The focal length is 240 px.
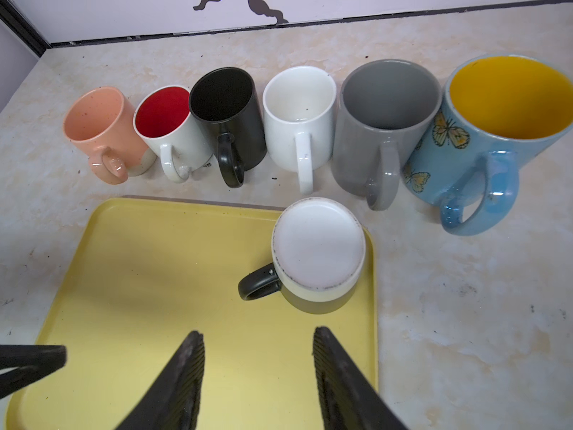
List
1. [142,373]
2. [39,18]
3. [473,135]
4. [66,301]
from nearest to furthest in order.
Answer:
[473,135], [142,373], [66,301], [39,18]

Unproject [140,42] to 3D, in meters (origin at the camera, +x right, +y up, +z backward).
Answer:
(-0.322, 0.356, -0.480)

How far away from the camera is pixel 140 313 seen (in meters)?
0.274

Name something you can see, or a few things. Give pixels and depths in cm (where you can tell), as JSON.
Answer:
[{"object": "counter", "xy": [481, 297], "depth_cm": 26.0}, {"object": "yellow tray", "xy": [147, 261], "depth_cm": 29.6}, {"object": "grey mug", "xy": [384, 130]}]

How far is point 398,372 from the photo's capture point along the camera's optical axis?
242 mm

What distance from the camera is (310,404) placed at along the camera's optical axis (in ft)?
0.768

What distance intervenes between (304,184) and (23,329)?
1.313ft

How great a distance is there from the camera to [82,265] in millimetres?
301

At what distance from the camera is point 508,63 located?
0.220m

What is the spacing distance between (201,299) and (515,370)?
297 mm

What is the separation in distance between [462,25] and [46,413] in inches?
28.79

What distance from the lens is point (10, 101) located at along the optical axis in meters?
0.459

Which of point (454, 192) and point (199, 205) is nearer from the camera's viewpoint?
point (454, 192)

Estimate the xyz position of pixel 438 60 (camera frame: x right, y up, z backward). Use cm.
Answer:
(22.0, 21.3, -37.4)

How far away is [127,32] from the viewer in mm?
510

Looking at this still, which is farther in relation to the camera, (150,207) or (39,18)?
(39,18)

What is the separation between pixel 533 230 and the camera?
0.279 m

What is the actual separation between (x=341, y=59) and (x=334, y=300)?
361mm
